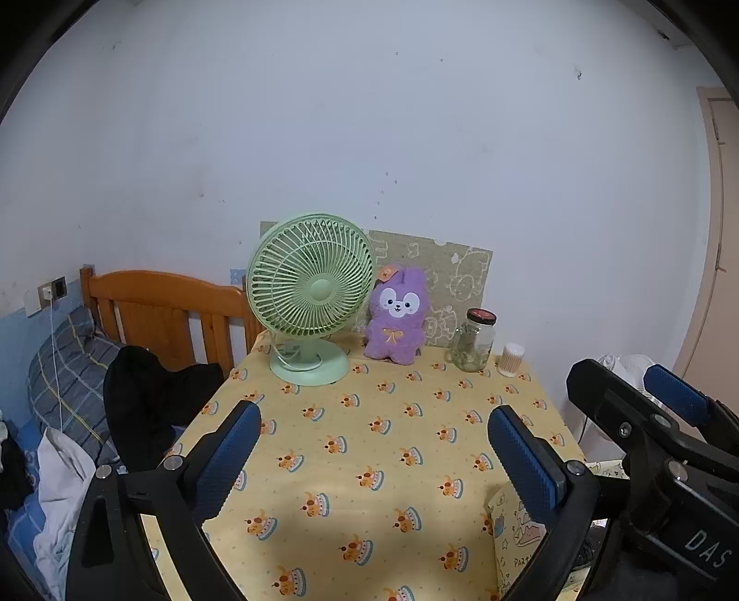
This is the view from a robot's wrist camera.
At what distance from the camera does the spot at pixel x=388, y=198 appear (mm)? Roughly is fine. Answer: 627 mm
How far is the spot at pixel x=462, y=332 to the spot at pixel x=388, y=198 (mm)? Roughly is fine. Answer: 361 mm
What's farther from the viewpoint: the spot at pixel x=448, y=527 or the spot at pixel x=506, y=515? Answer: The spot at pixel x=448, y=527
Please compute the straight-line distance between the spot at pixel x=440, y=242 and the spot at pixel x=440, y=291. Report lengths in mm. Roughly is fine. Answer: 125 mm
